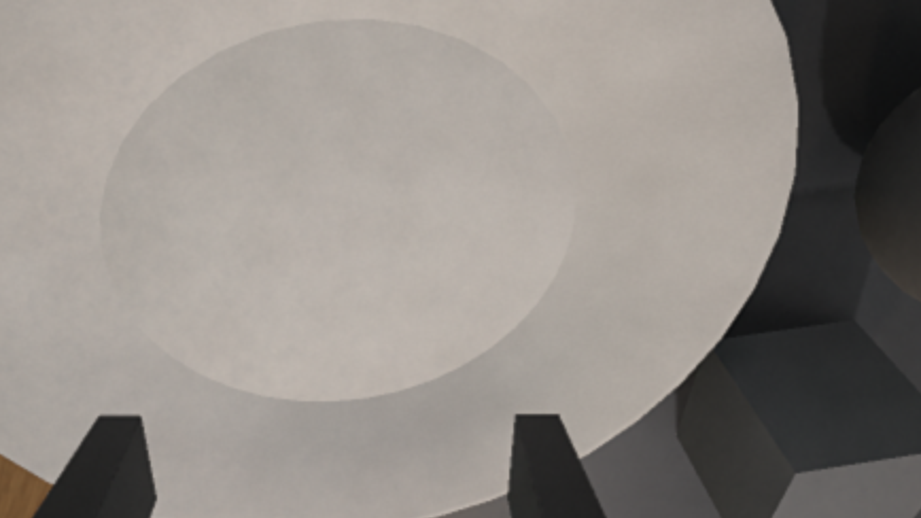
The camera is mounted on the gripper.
Query: From where the fingers are now, what move reaches the plate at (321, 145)? Give all three directions.
Result: left 5 millimeters; up 41 millimeters; forward 62 millimeters
Query: What is the depth gap between the gripper fingertips and the block, along the approach direction only?
Result: about 66 millimeters
Query: Side of the surface at (13, 30) with respect to the end effector: left or right?
Result: left
Query: My fingers vs the block: how far apart, left to right?
Result: right 137 millimeters
Query: What's the remaining forward stroke to the surface at (319, 274)?
Result: about 71 millimeters
Query: Work out how far left or right the surface at (319, 274) is from the claw.
Result: left 7 millimeters
